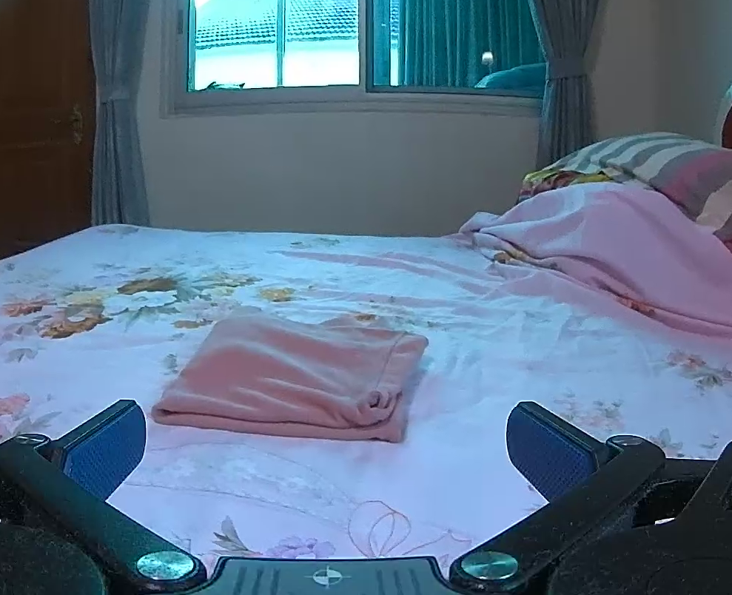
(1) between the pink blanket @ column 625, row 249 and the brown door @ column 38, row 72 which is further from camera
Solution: brown door
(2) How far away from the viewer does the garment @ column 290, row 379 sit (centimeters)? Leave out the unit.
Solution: 57.1
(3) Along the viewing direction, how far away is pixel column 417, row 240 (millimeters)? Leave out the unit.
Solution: 1399
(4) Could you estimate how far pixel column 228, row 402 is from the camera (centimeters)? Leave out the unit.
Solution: 53.7
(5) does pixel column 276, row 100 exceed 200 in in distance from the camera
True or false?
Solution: false
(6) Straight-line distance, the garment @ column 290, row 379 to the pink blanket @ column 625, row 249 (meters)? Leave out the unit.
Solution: 0.632
